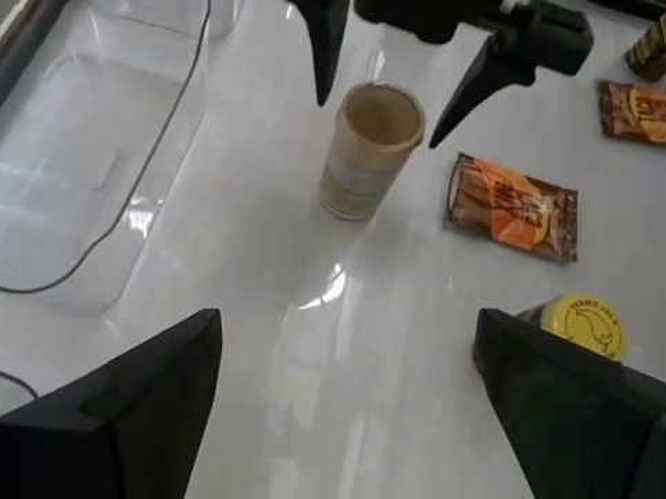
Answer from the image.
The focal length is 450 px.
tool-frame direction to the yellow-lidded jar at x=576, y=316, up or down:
down
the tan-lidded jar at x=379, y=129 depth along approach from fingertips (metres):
0.240
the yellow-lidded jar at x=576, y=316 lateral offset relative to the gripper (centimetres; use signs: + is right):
14.8
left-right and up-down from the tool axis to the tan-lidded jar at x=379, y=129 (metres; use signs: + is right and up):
0.038, 0.029
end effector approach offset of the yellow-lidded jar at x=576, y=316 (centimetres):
14.3
